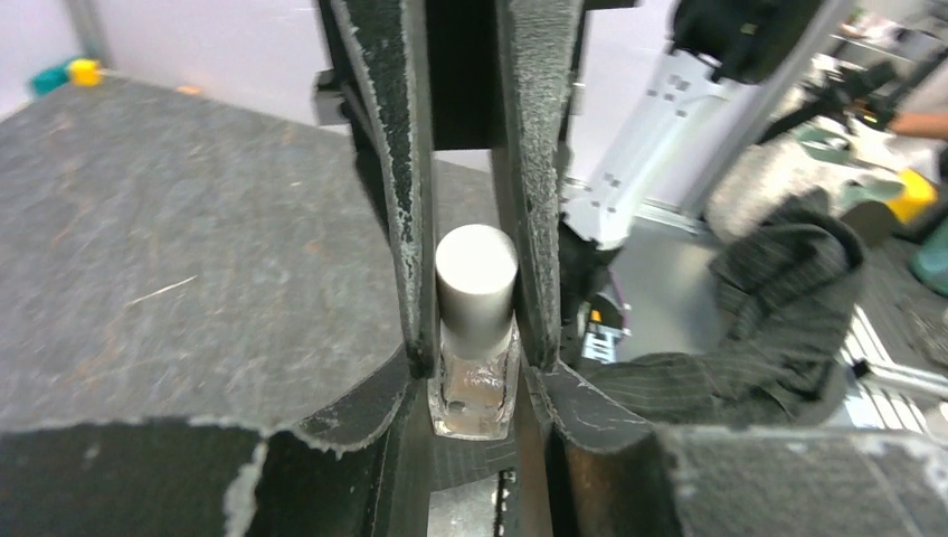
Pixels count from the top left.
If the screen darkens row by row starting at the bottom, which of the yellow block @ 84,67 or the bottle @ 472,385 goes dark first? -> the bottle
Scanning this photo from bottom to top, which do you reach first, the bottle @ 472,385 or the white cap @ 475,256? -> the bottle
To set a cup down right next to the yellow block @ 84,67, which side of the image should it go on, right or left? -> left
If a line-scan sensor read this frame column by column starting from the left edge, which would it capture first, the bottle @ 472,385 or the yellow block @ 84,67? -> the yellow block
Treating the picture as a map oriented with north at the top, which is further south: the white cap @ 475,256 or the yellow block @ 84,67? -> the white cap
